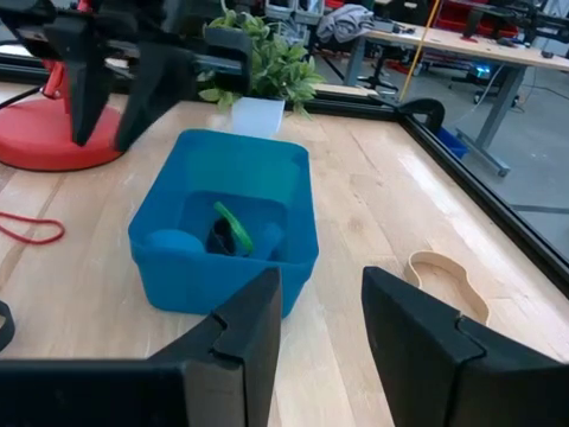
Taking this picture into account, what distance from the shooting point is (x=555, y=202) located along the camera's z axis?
249.9 cm

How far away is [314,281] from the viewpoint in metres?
0.333

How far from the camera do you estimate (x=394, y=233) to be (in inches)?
16.34

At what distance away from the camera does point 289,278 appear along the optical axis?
25.7 cm

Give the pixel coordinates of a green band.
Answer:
(237,230)

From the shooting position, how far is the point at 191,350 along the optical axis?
0.060 metres

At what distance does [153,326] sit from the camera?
269mm

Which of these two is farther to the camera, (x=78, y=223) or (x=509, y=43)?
(x=509, y=43)

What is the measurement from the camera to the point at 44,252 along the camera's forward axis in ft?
1.013

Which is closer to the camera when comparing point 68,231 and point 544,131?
point 68,231

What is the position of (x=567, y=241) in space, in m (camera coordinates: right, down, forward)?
(1.576, 0.155, 2.121)

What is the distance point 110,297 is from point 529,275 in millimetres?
396

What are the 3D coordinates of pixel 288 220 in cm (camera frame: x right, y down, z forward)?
(0.4, 0.7, 40.4)

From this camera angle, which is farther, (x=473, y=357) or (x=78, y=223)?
(x=78, y=223)

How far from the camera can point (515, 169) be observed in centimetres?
285.4

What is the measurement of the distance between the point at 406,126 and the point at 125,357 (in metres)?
0.600

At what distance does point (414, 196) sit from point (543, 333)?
215 millimetres

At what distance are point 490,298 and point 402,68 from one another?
3.820 m
